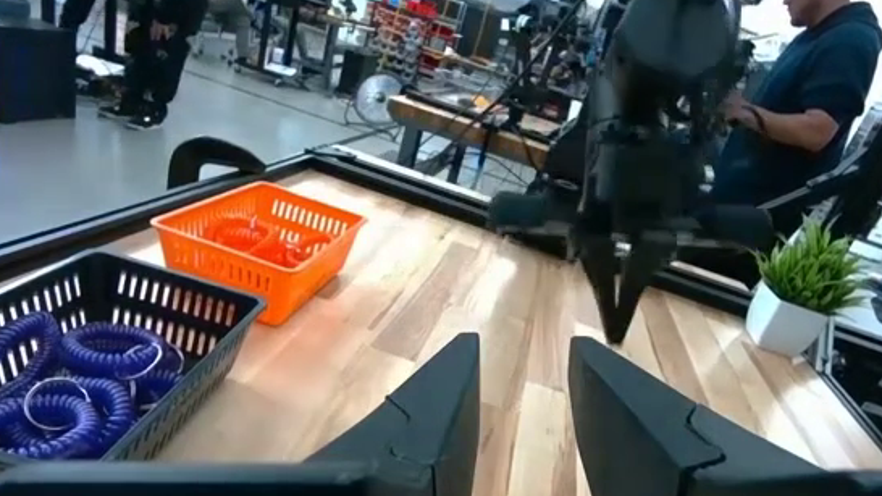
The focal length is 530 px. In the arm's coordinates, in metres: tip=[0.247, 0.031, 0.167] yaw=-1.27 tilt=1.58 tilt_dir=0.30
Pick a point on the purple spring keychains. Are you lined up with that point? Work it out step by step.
Purple spring keychains: at (46, 377)
Spot straight below the gripper: below the picture
Offset right in the picture ≈ -0.205 m
Offset up in the picture ≈ 0.138 m
Picture right, in the arm's axes = (cos(yaw), sin(yaw)) = (cos(-1.27), sin(-1.27)) = (0.296, -0.955)
Picture up, in the arm's axes = (-sin(yaw), cos(yaw)) = (0.955, 0.296)
Move = offset right * picture right + offset up * picture up = -0.205 * (0.296, -0.955) + 0.138 * (0.955, 0.296) = (0.071, 0.237) m
Target = tip + move = (0.247, 0.031) + (0.071, 0.237) = (0.318, 0.268) m
Length of the move = sqrt(0.071^2 + 0.237^2) = 0.247 m
Lined up (within 0.02 m)? 0.247 >= 0.02, so no
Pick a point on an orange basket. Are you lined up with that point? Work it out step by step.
Orange basket: at (315, 275)
Spot straight below the gripper: below the picture
Offset right in the picture ≈ -0.119 m
Offset up in the picture ≈ 0.304 m
Picture right, in the arm's axes = (cos(yaw), sin(yaw)) = (cos(-1.27), sin(-1.27)) = (0.296, -0.955)
Picture up, in the arm's axes = (-sin(yaw), cos(yaw)) = (0.955, 0.296)
Move = offset right * picture right + offset up * picture up = -0.119 * (0.296, -0.955) + 0.304 * (0.955, 0.296) = (0.255, 0.204) m
Target = tip + move = (0.247, 0.031) + (0.255, 0.204) = (0.502, 0.235) m
Length of the move = sqrt(0.255^2 + 0.204^2) = 0.327 m
Lined up (within 0.02 m)? 0.327 >= 0.02, so no
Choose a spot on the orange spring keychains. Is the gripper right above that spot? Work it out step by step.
Orange spring keychains: at (260, 239)
Spot straight below the gripper: below the picture
Offset right in the picture ≈ -0.186 m
Offset up in the picture ≈ 0.356 m
Picture right, in the arm's axes = (cos(yaw), sin(yaw)) = (cos(-1.27), sin(-1.27)) = (0.296, -0.955)
Picture up, in the arm's axes = (-sin(yaw), cos(yaw)) = (0.955, 0.296)
Move = offset right * picture right + offset up * picture up = -0.186 * (0.296, -0.955) + 0.356 * (0.955, 0.296) = (0.285, 0.283) m
Target = tip + move = (0.247, 0.031) + (0.285, 0.283) = (0.532, 0.314) m
Length of the move = sqrt(0.285^2 + 0.283^2) = 0.402 m
Lined up (within 0.02 m)? 0.402 >= 0.02, so no
